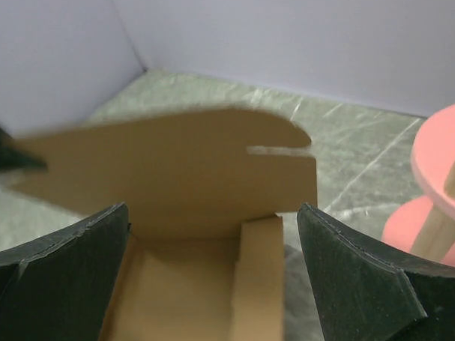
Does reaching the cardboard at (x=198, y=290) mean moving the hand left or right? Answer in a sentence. To center on the cardboard at (x=198, y=290), the arm must translate left.
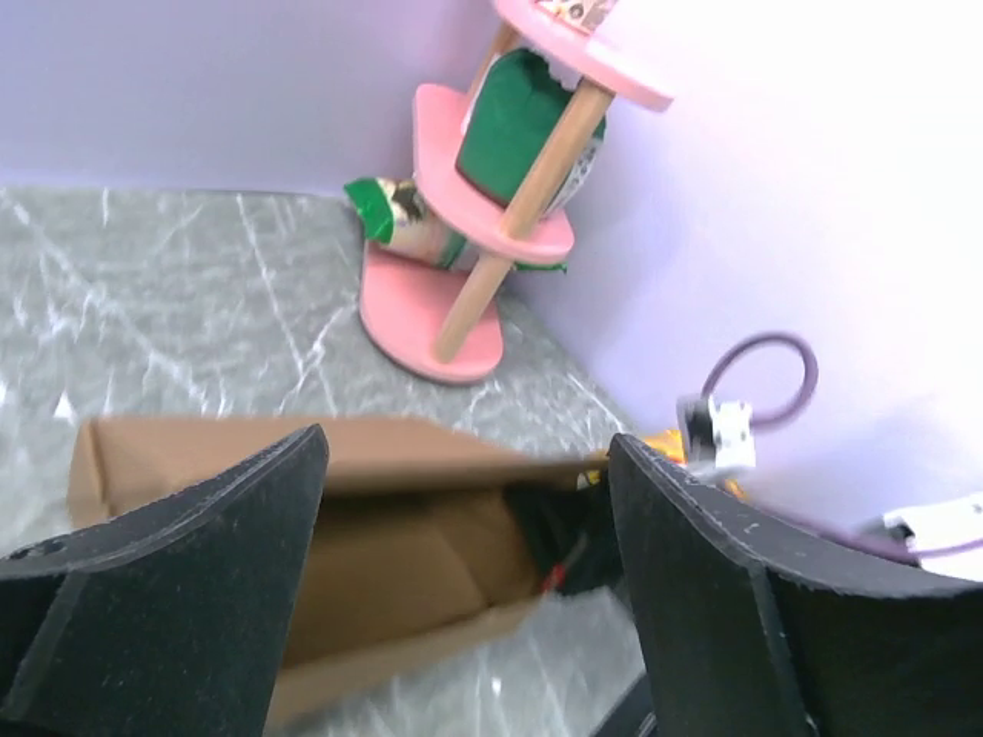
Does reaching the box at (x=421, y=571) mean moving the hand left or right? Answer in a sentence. To center on the box at (x=421, y=571), the arm must translate left.
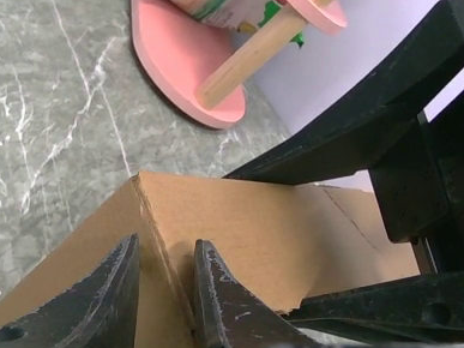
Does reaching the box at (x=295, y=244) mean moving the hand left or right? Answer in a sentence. To center on the box at (x=295, y=244), the arm must translate right.
